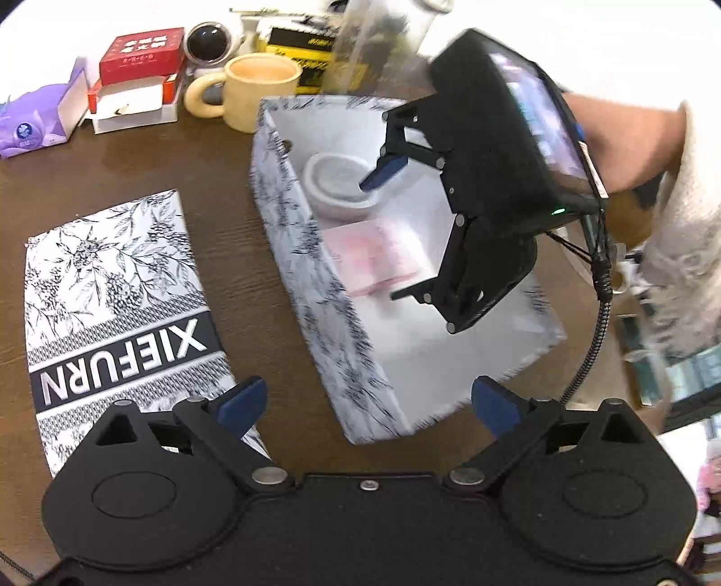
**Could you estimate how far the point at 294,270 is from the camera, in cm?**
24.9

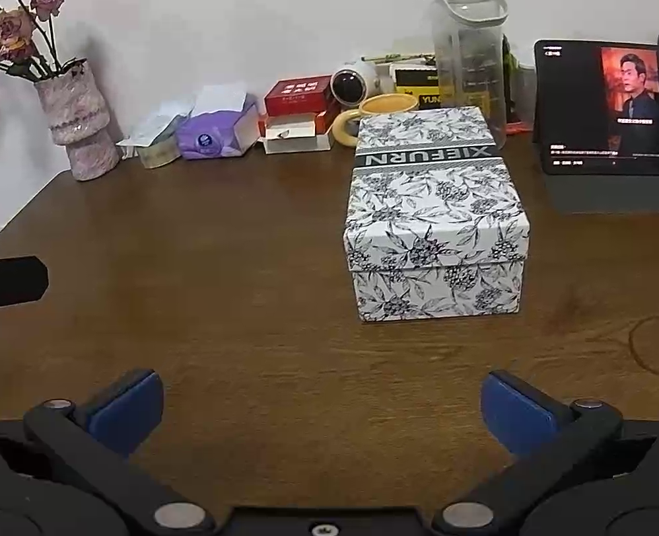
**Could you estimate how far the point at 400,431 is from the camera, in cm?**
37.8

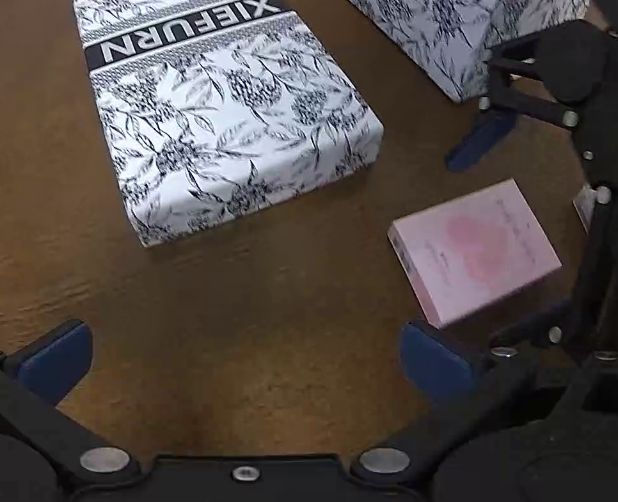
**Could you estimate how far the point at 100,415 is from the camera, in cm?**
23.6

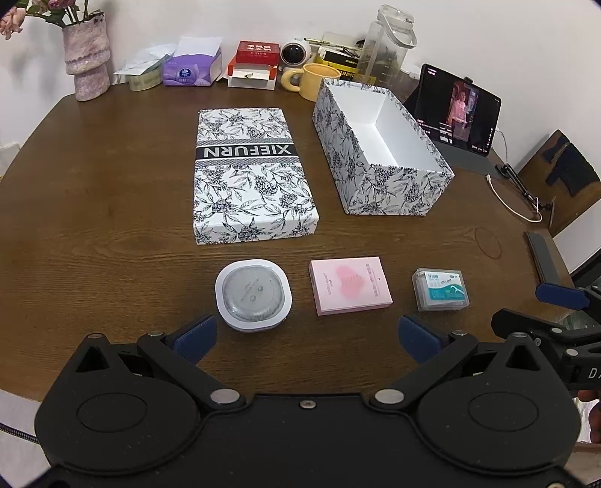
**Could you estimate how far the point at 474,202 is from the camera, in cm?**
54.0

